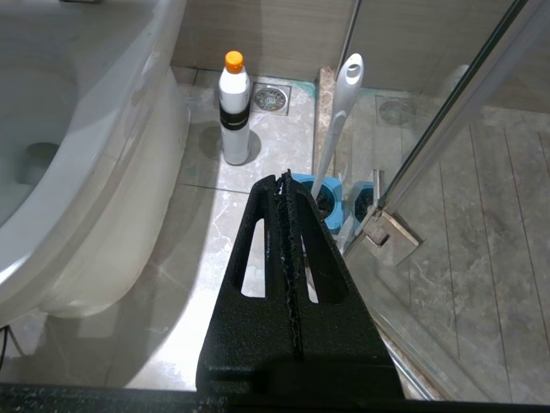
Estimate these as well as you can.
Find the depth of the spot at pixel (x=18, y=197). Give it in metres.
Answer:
It's 0.526 metres away.
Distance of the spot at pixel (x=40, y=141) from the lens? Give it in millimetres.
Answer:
The depth is 570 millimetres.
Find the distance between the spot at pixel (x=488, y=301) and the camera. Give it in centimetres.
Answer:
It's 39.1 centimetres away.
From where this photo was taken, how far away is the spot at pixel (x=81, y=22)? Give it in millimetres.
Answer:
Roughly 450 millimetres.
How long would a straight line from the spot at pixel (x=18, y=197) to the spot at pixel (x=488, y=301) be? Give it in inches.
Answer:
They're about 24.7 inches apart.
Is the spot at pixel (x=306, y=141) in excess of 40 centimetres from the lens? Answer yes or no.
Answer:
Yes
